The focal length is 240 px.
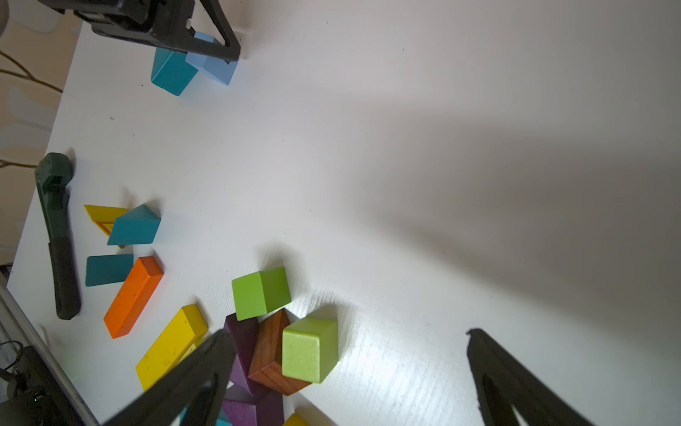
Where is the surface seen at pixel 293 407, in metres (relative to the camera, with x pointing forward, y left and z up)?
(0.192, 0.040, -0.148)

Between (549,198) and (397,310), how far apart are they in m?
0.117

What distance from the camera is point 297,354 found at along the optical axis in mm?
162

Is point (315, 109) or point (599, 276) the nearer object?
point (599, 276)

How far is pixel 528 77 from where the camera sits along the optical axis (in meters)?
0.156

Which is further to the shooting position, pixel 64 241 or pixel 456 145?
pixel 64 241

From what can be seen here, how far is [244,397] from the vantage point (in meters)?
0.181

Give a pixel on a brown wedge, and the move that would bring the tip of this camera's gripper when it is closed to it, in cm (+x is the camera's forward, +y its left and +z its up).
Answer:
[270,350], offset (8.3, 5.5, -4.7)

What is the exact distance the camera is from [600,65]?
0.144 m

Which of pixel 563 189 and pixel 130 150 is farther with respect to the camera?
pixel 130 150

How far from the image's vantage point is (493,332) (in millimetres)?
150

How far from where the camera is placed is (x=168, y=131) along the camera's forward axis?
27.4 centimetres

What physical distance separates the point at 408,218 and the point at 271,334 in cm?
13.5

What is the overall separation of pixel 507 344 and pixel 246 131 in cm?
26.1

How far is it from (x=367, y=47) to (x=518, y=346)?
22.7cm

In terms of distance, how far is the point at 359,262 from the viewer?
0.183 meters

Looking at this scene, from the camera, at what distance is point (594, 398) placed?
13.2 centimetres

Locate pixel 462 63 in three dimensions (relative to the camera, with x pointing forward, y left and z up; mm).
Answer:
(171, -86, 98)
